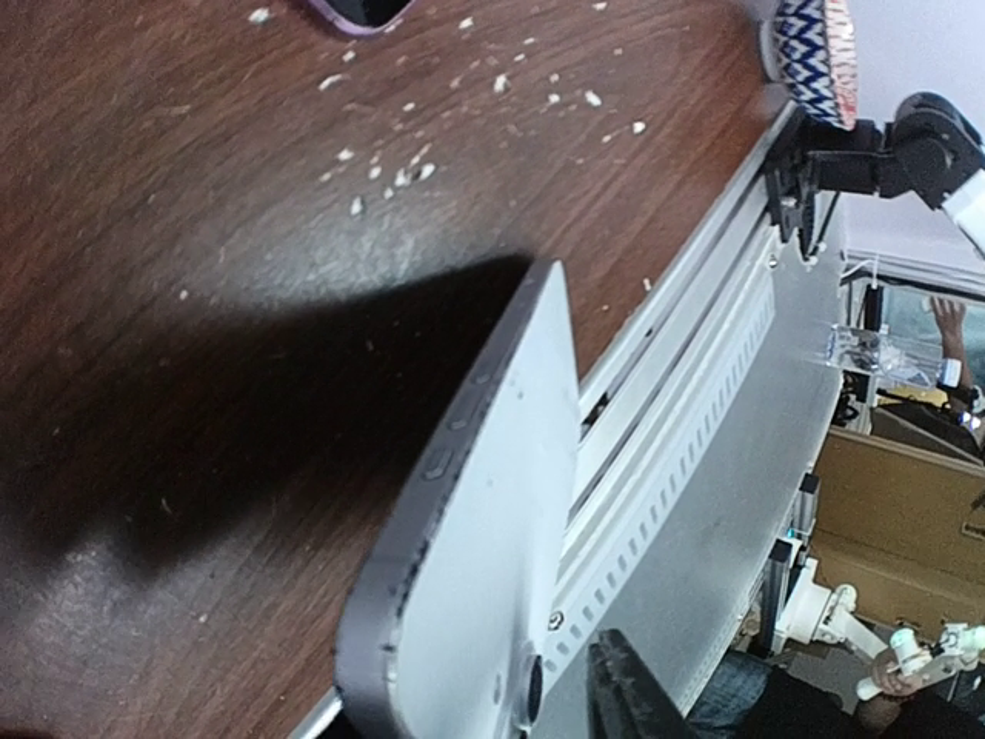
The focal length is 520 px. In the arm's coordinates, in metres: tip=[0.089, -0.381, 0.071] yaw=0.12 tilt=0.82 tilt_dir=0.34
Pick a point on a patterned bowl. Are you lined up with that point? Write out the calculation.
Patterned bowl: pixel (808, 39)
Going straight down, the gripper lands at: (347, 532)
Offset right in the picture ≈ 0.270 m
Offset up in the picture ≈ 0.217 m
Picture right, in the arm's axes = (cos(yaw), sin(yaw)) = (cos(0.12), sin(0.12)) = (0.993, 0.120)
Picture up, in the arm's axes = (-sin(yaw), cos(yaw)) = (-0.120, 0.993)
Move = offset right * picture right + offset up * picture up = 0.270 * (0.993, 0.120) + 0.217 * (-0.120, 0.993) = (0.242, 0.248) m
New position = tip + move = (0.089, -0.381) + (0.242, 0.248) = (0.331, -0.133) m
Distance to move = sqrt(0.242^2 + 0.248^2) = 0.347 m
Lined up (within 0.02 m)? 0.347 >= 0.02, so no
